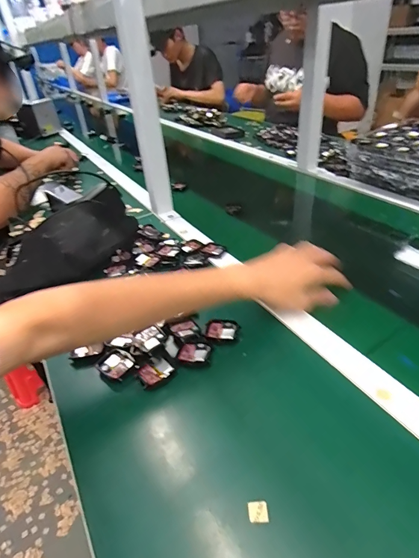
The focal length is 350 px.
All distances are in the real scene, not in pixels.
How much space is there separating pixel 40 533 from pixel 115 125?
2.105 meters

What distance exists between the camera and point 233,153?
2.048 metres

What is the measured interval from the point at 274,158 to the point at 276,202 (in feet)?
1.945

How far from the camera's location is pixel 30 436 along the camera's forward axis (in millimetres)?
1213

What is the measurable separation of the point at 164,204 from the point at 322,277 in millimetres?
438

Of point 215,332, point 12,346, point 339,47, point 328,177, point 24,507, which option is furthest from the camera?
point 339,47

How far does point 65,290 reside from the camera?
372 millimetres

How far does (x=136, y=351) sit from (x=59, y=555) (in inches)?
32.65

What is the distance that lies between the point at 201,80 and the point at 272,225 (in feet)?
3.636

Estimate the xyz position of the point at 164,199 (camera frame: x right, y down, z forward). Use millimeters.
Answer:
(-104, -180, 795)

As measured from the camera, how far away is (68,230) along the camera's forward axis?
662mm

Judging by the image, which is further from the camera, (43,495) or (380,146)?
(43,495)

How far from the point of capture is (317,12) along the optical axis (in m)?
0.753

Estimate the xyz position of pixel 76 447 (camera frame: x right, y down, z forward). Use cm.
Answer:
(-14.2, 18.0, 37.3)

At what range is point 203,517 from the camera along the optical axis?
300mm

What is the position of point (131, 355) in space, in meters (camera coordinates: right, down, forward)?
(-0.101, 0.099, 0.452)

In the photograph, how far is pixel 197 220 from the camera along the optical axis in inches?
39.51

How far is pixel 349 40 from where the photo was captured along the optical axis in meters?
1.344

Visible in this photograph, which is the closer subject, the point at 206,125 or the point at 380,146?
the point at 380,146

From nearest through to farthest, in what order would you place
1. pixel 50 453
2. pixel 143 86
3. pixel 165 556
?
pixel 165 556
pixel 143 86
pixel 50 453

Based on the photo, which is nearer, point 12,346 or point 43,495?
point 12,346

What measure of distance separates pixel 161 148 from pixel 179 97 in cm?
163.2

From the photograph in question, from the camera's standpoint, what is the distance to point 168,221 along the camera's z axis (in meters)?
0.769
